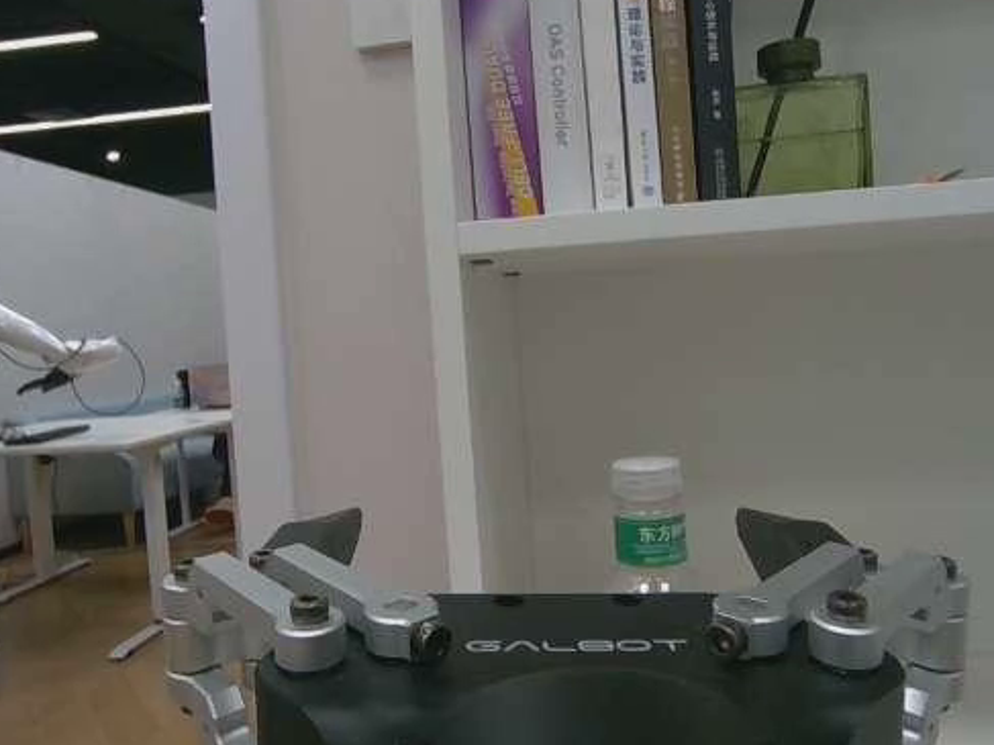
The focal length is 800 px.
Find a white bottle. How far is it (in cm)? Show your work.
Location: (643, 482)
Edge pixels: (616, 526), (685, 524)
Span in pixels = sqrt((685 - 616)^2 + (526 - 524)^2) = 69 px
Real span ≈ 3.9 cm
Distance from the camera = focal length * real span / span in pixels = 800 * 3.9 / 69 = 45.2 cm
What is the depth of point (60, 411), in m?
4.013
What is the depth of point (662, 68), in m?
0.474
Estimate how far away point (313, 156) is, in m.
0.707
